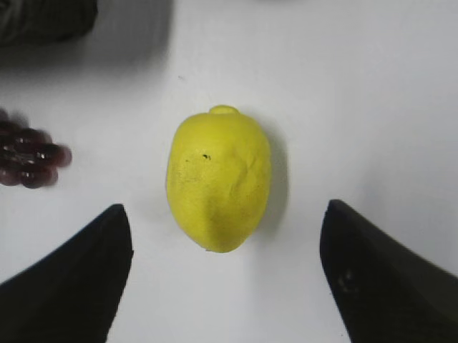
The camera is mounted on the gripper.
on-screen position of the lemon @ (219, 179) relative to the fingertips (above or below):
above
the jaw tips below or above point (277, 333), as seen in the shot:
above
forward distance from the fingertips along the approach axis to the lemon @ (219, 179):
5 cm
